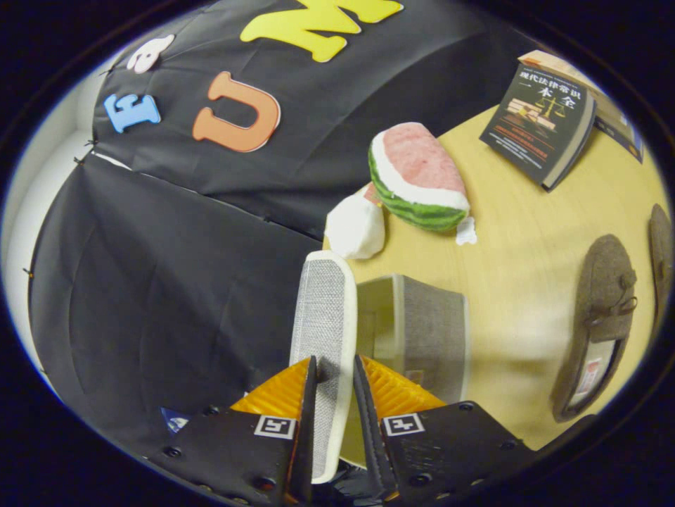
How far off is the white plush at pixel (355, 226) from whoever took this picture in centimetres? 46 cm
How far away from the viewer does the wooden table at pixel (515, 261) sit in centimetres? 25 cm
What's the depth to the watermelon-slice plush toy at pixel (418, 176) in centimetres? 32 cm
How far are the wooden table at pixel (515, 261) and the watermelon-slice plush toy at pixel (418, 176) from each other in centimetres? 21 cm
